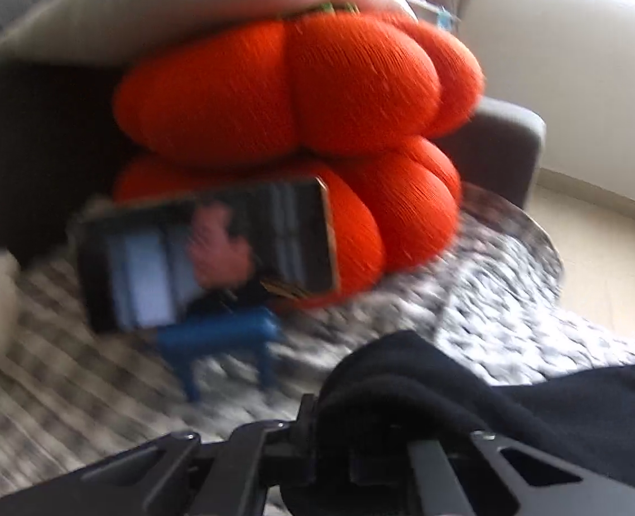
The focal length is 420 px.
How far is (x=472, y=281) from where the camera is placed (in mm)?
368

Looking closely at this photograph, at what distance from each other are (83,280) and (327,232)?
15.8 cm

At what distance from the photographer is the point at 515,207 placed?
50.7 centimetres

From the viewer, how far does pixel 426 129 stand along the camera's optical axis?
1.215 feet

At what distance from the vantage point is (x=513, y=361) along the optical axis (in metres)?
0.263

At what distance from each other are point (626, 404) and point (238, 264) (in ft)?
0.934

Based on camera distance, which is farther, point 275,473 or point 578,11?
point 578,11

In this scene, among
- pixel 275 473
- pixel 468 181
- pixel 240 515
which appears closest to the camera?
pixel 240 515

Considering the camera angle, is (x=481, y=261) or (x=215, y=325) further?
(x=481, y=261)

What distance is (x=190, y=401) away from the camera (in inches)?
10.26

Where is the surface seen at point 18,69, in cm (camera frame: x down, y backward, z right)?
(-23.5, -36.1, -34.9)

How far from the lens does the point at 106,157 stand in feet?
1.510

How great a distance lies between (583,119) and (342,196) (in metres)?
1.853

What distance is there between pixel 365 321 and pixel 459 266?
122mm

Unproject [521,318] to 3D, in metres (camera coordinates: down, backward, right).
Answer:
(0.051, -0.343, 0.185)

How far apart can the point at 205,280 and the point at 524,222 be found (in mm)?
437

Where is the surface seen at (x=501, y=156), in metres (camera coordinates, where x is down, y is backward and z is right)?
(-0.137, -0.494, 0.236)

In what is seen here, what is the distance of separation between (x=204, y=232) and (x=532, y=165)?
431 millimetres

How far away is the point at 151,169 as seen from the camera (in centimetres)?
38.6

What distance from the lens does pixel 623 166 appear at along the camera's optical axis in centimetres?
157.1

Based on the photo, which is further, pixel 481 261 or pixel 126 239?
pixel 481 261

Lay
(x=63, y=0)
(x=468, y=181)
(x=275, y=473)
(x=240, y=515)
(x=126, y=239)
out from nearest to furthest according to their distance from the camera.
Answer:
(x=240, y=515), (x=275, y=473), (x=126, y=239), (x=63, y=0), (x=468, y=181)

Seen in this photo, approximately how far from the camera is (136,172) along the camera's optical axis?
1.324ft
